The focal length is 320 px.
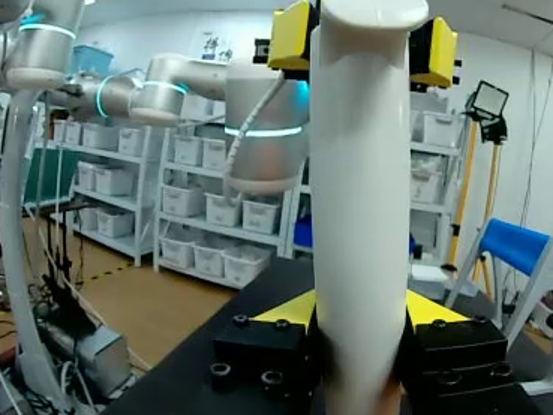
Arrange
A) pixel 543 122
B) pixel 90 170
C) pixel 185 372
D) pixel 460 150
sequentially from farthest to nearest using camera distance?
pixel 90 170 > pixel 543 122 > pixel 460 150 > pixel 185 372

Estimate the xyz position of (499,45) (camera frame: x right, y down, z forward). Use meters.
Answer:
(2.037, -1.552, 2.152)

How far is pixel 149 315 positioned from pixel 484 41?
3622 mm

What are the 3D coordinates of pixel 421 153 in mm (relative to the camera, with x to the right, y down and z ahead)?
(1087, -406, 2181)

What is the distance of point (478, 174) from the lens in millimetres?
2307

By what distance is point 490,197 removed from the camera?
1.954 meters

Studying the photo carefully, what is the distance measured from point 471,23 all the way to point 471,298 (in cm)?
257.2

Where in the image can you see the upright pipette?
(360,173)

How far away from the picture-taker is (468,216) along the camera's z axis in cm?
236.0

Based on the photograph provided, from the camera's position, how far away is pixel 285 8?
2.709 m

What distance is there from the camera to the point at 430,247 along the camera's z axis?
2.476 metres

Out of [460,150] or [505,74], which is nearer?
[460,150]

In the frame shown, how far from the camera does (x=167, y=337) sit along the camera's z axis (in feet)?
5.691

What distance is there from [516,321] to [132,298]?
7.665 feet

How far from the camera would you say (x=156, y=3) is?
2.889 m

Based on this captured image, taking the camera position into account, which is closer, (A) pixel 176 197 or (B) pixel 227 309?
(B) pixel 227 309

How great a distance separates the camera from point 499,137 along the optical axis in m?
1.831

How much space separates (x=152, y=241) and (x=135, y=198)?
1.559 ft
